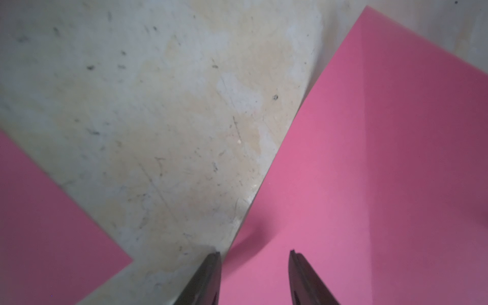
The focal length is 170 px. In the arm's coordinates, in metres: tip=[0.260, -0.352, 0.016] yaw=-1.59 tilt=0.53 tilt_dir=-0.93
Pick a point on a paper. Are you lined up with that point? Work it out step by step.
Paper: pixel (363, 215)
Where the gripper would land: (245, 250)
Error right in the image ~ 0.099 m
Error up in the image ~ 0.002 m
Image right, in the arm's axes = (cos(yaw), sin(yaw)) = (cos(-1.59), sin(-1.59)) = (-0.019, -1.000)
Image up, in the arm's axes = (-sin(yaw), cos(yaw)) = (1.000, -0.019)
Move = error right * image right + error up * image up = 0.099 * (-0.019, -1.000) + 0.002 * (1.000, -0.019) = (0.000, -0.099) m
Goal = tip + move = (0.260, -0.352) + (0.000, -0.099) = (0.260, -0.451) m
Distance to move = sqrt(0.000**2 + (-0.099)**2) = 0.099 m
Lined up (within 0.02 m)? 0.099 >= 0.02, so no
